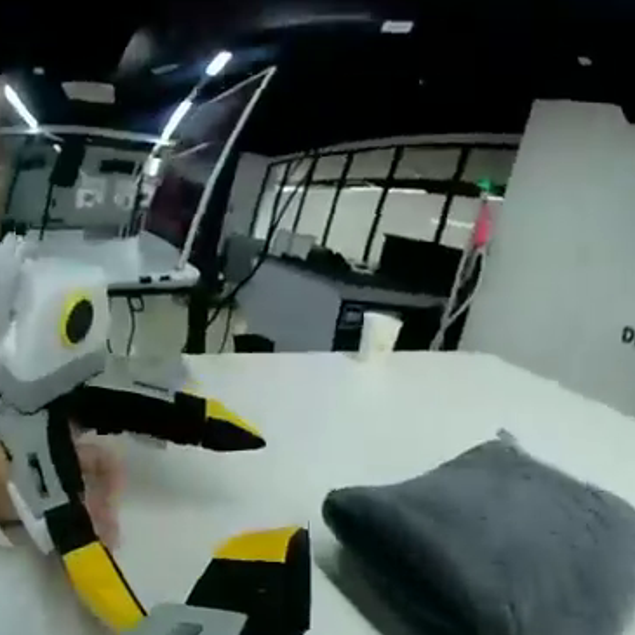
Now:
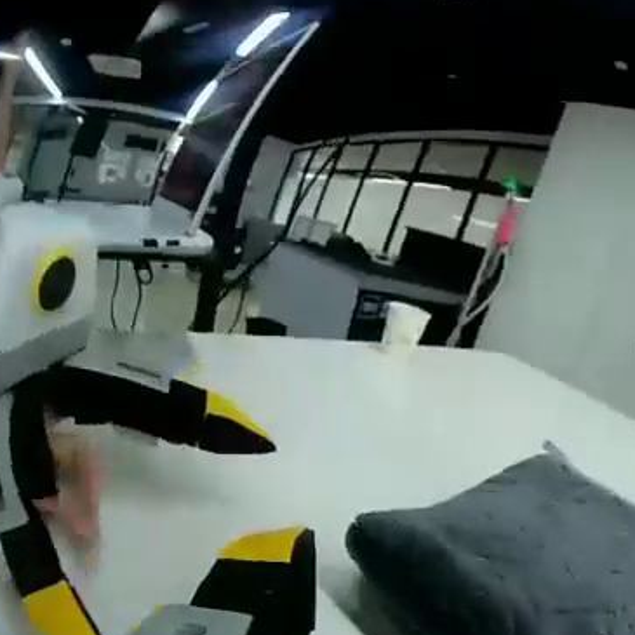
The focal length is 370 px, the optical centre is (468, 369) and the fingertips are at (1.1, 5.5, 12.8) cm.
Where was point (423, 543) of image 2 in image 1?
[391, 515]
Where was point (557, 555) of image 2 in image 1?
[503, 523]
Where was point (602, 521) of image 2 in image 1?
[545, 493]
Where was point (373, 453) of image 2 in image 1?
[351, 446]
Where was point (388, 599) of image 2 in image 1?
[367, 566]
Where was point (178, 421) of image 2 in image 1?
[183, 426]
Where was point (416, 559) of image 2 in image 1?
[386, 529]
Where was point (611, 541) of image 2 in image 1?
[552, 510]
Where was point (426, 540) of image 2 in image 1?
[393, 513]
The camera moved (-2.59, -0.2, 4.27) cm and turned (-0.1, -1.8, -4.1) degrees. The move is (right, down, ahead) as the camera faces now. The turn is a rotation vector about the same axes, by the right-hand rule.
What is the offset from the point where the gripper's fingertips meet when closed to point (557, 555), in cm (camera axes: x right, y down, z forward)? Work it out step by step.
Same point in image 1: (503, 523)
Lens distortion: too large to triangulate
Estimated depth ~ 16.5 cm
Right of the camera ~ 4.4 cm
Down from the camera ~ 9.3 cm
Offset = (right, down, depth) - fingertips = (4.4, 9.3, 16.5) - (1.1, 5.5, 12.8) = (3.3, 3.8, 3.7) cm
Between the fingers? no
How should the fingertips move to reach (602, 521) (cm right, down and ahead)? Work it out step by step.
Same point in image 1: (545, 493)
Lens distortion: too large to triangulate
Estimated depth ~ 20.1 cm
Right of the camera ~ 8.1 cm
Down from the camera ~ 9.2 cm
Offset = (right, down, depth) - fingertips = (8.1, 9.2, 20.1) - (1.1, 5.5, 12.8) = (7.0, 3.7, 7.3) cm
Between the fingers? no
